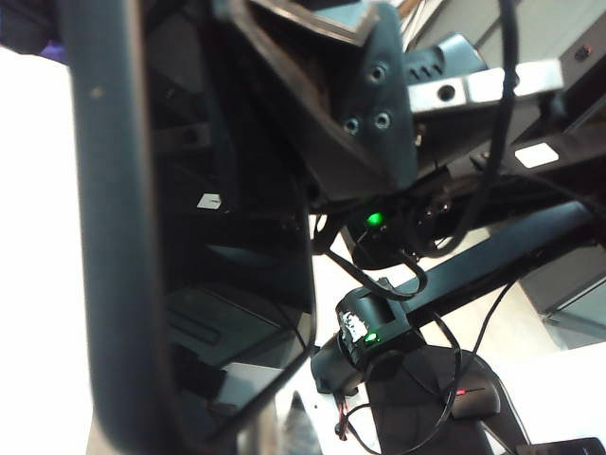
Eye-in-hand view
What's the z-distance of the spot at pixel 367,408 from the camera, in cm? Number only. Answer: 51
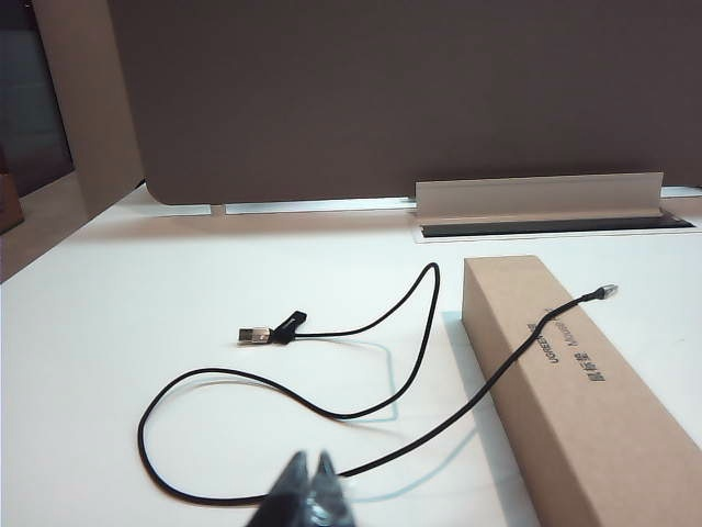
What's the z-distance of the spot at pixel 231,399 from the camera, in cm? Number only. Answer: 39
